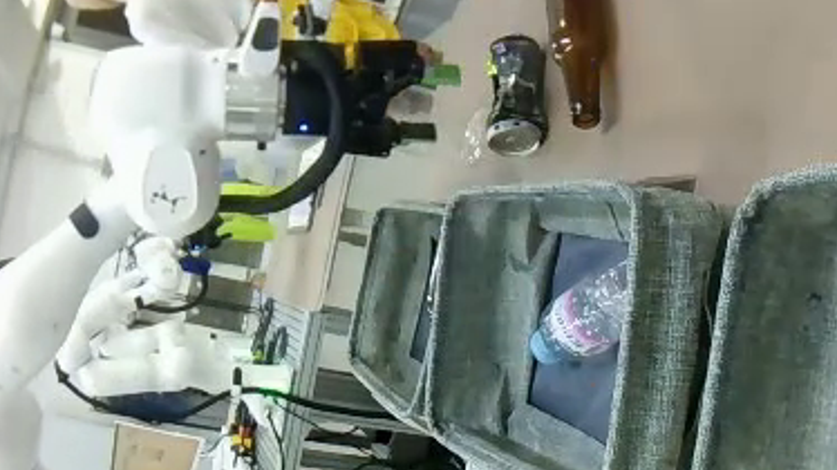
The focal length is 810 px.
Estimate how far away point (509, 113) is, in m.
0.824
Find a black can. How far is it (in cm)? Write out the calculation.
Location: (515, 57)
Edges: (516, 36), (516, 155)
Size in pixels = 155 − 36 = 119 px
True size ≈ 13.0 cm
Depth = focal length × true size / size in pixels = 810 × 13.0 / 119 = 88.5 cm
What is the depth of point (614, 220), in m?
0.611
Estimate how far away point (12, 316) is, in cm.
67.0
